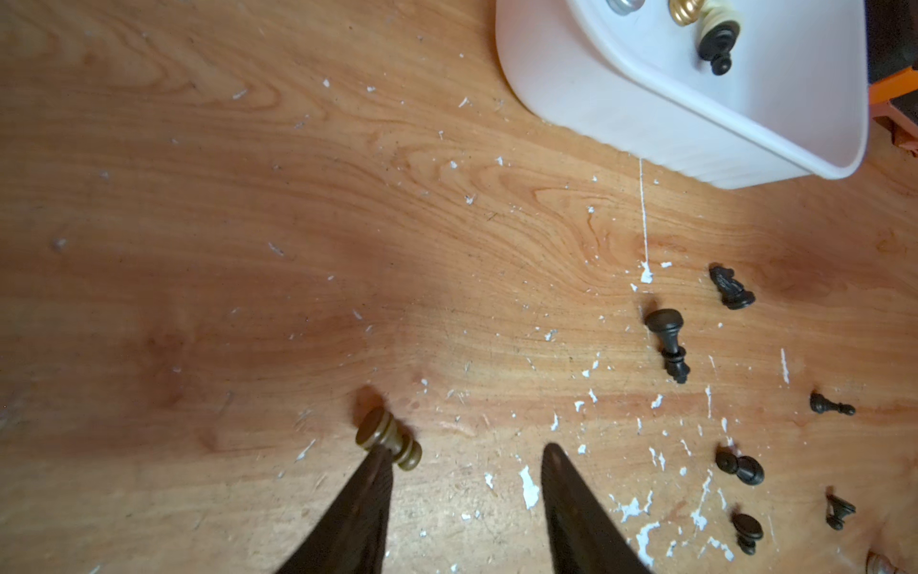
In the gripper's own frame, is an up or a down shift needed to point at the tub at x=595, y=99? Up
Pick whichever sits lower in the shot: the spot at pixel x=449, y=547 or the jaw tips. The spot at pixel x=449, y=547
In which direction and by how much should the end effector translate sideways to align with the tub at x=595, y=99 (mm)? 59 mm to the right
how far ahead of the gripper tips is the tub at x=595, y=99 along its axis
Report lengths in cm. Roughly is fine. Around 10 cm
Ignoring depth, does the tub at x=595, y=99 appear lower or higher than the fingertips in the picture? Higher
